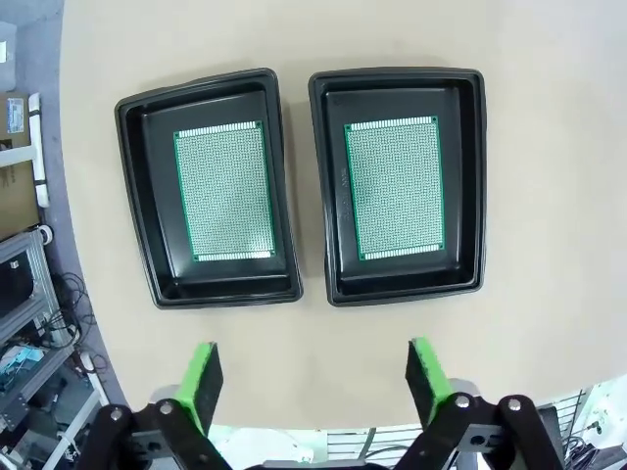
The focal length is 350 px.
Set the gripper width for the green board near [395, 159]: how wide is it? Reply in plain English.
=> Roughly 7.9 centimeters.
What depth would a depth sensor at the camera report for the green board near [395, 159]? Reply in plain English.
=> Looks like 28.3 centimeters.
